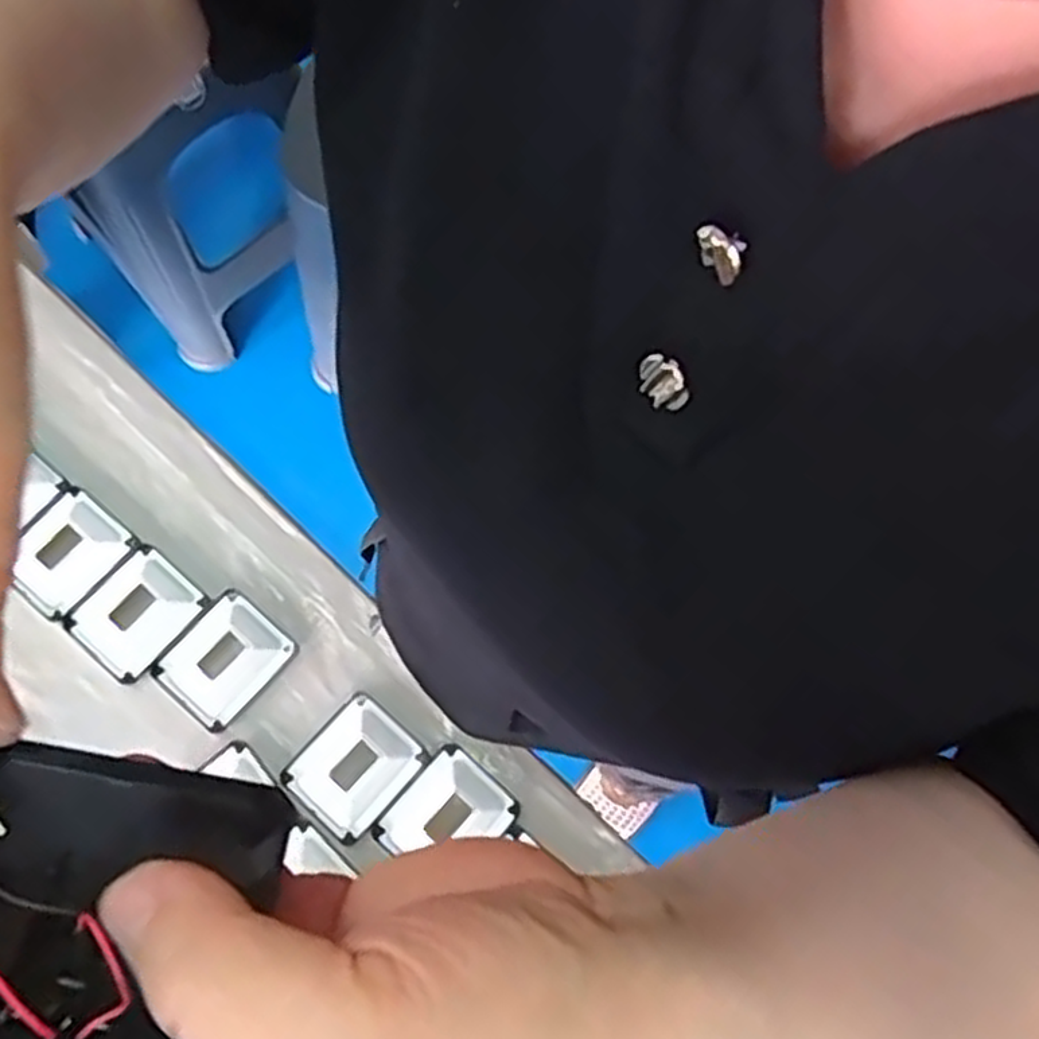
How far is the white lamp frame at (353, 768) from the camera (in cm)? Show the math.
Edges: (398, 725), (314, 815)
Real size ≈ 8.2 cm
Size in the image = sqrt((398 - 314)^2 + (815 - 725)^2) = 123 px
Focal length ≈ 910 px
Depth = focal length * real size / size in the image = 910 * 8.2 / 123 = 60.7 cm
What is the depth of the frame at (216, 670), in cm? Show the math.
Edges: (265, 616), (180, 704)
Real size ≈ 8.3 cm
Size in the image = sqrt((265 - 180)^2 + (704 - 616)^2) = 122 px
Depth = focal length * real size / size in the image = 910 * 8.3 / 122 = 61.9 cm
